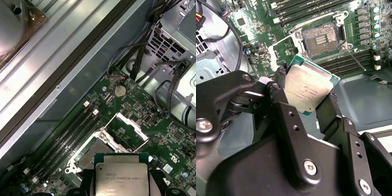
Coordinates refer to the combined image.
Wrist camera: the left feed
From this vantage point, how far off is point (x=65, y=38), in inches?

14.5

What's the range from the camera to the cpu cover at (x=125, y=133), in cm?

31.9

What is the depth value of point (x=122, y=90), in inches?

12.6

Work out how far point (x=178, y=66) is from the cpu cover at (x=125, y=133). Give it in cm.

13.8

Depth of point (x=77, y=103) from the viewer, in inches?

12.9

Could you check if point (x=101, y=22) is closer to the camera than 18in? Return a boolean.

true

